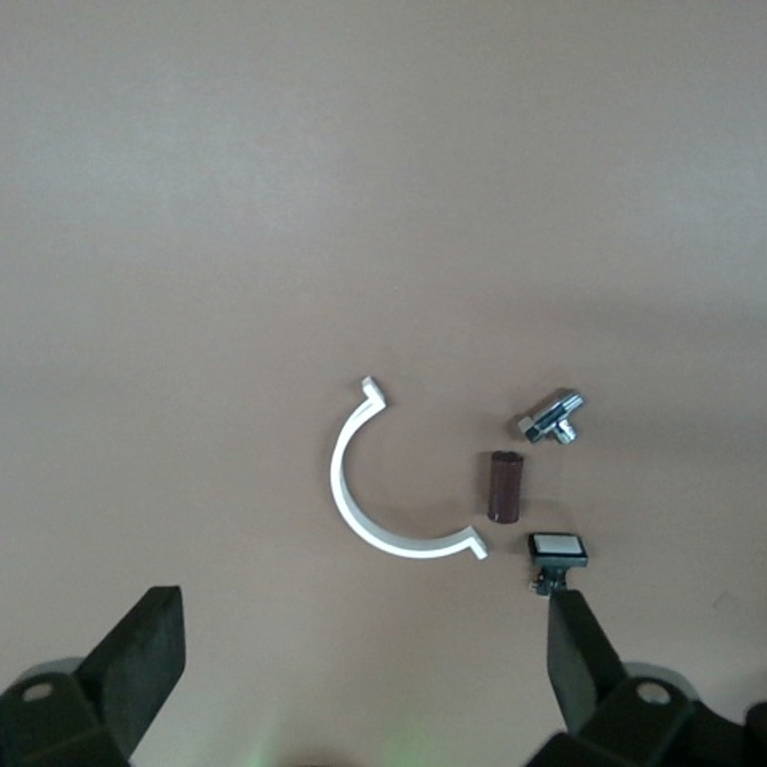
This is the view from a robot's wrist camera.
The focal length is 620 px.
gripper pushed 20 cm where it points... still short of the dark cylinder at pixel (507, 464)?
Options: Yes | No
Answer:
Yes
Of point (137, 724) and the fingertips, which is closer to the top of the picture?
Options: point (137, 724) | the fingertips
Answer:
the fingertips
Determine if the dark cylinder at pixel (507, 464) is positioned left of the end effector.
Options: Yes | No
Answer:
No
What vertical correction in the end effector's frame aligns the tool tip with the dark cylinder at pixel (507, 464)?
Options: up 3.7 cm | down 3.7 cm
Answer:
down 3.7 cm
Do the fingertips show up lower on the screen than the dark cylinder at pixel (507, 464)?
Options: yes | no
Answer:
yes
